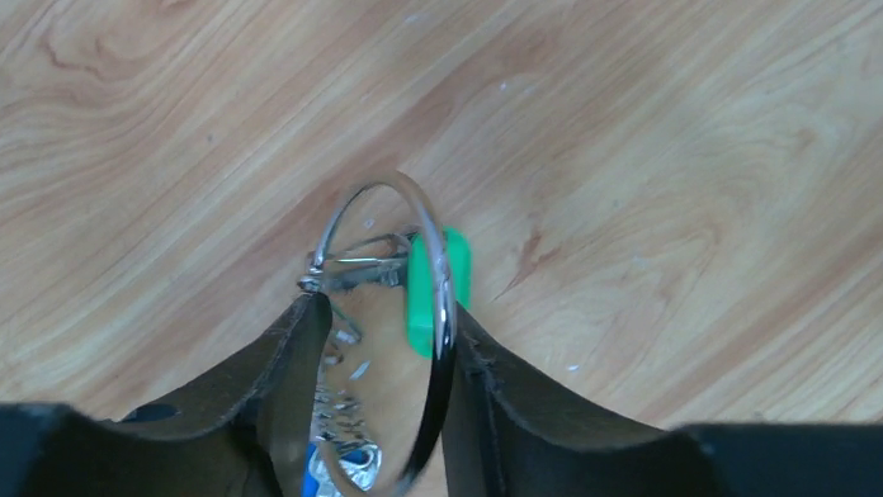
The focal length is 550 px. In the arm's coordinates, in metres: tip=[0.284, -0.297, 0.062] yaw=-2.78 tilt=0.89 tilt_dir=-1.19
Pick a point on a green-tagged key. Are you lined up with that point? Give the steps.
Green-tagged key: pixel (418, 285)
Going straight down, the gripper lands at: (378, 291)
Error right in the image ~ 0.014 m
Error up in the image ~ 0.003 m
Image right, in the arm's axes = (cos(yaw), sin(yaw)) = (cos(-2.78), sin(-2.78)) = (-0.935, -0.354)
Image up, in the arm's axes = (-sin(yaw), cos(yaw)) = (0.354, -0.935)
Move = error right * image right + error up * image up = 0.014 * (-0.935, -0.354) + 0.003 * (0.354, -0.935) = (-0.012, -0.008) m
New position = tip + move = (0.284, -0.297) + (-0.012, -0.008) = (0.272, -0.305) m
Distance to move = sqrt((-0.012)**2 + (-0.008)**2) = 0.014 m
Lined up (within 0.02 m)? 0.014 < 0.02, so yes
